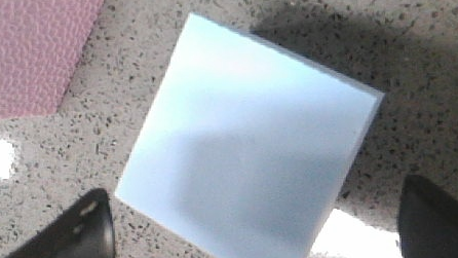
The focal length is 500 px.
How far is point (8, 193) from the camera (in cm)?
23.9
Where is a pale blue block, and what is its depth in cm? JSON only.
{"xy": [246, 146], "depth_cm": 13.9}
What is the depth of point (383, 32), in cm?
19.1
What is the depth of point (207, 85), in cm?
14.3
